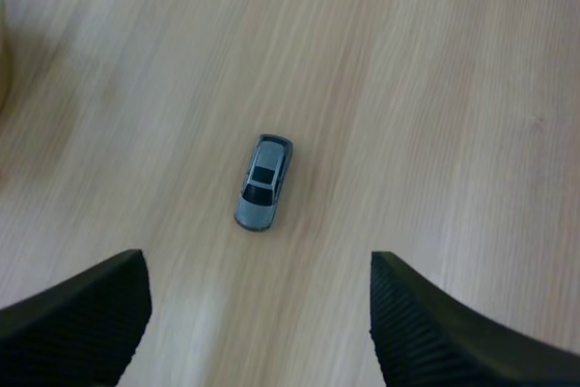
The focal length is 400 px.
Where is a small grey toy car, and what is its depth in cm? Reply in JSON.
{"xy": [273, 151], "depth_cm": 27.6}
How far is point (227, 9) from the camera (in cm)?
31.7
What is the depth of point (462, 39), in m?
0.329
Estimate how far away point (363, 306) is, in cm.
28.0
